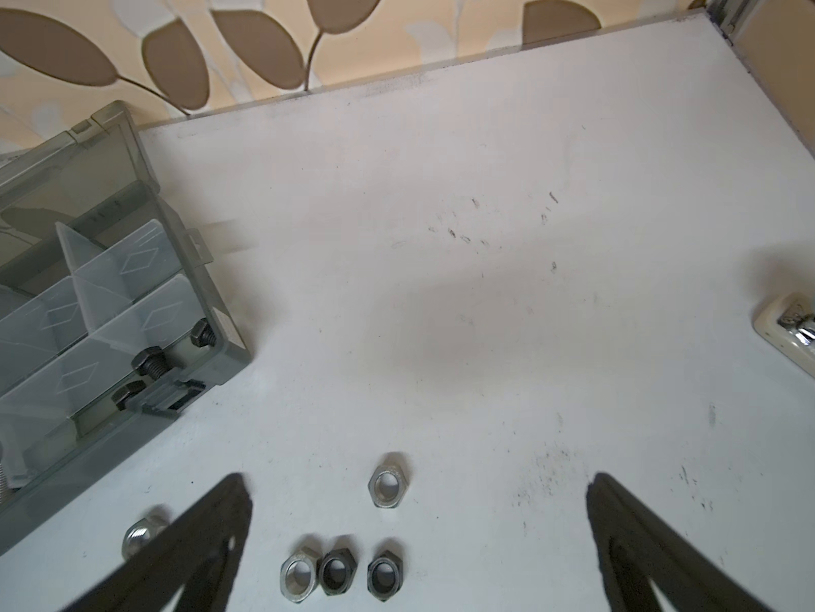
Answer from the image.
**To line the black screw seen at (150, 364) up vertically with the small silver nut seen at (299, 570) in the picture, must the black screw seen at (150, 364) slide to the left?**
no

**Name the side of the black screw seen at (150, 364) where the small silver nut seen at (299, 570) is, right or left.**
right

